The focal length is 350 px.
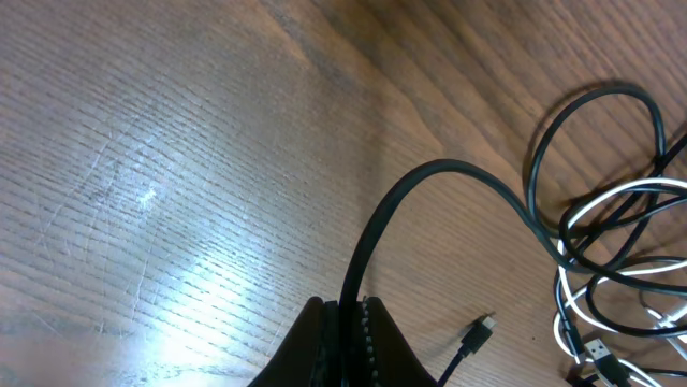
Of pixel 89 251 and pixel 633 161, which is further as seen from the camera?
pixel 633 161

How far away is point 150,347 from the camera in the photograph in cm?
20.7

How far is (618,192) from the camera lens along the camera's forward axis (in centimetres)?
22.6

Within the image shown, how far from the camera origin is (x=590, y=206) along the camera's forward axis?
0.23m

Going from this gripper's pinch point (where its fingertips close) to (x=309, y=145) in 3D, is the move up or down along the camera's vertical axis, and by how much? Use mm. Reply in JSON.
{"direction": "up", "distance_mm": 59}

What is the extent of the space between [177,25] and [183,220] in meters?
0.10

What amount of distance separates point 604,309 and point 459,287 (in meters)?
0.13

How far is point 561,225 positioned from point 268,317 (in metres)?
0.20

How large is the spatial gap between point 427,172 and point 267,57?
104 millimetres

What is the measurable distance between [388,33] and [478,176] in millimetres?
96

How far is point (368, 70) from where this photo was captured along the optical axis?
0.573 ft

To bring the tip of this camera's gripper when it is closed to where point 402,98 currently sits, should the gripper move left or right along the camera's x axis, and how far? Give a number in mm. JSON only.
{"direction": "right", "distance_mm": 30}

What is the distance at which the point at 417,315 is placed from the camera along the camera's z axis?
0.23 meters

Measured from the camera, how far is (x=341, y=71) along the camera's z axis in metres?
0.17

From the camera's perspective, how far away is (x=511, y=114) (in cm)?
19.7

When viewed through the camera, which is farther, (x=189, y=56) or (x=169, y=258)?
(x=169, y=258)

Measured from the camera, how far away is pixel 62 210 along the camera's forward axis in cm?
17.2

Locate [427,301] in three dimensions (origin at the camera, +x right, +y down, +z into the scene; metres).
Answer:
(0.055, 0.072, 0.232)

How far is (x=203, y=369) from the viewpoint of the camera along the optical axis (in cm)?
21.9

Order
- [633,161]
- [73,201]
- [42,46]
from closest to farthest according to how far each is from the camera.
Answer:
1. [42,46]
2. [73,201]
3. [633,161]

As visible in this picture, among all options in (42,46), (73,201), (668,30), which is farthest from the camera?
(668,30)

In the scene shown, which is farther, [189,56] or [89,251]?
[89,251]

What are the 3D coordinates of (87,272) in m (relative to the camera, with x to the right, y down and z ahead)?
(-0.138, 0.042, 0.185)

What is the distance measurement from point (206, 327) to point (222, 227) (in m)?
0.07

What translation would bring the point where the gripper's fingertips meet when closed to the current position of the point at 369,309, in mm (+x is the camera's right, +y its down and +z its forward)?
(7, -6, -11)

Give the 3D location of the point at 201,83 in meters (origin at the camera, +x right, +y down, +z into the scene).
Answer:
(-0.068, -0.052, 0.163)

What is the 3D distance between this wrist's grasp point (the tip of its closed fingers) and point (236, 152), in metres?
0.11
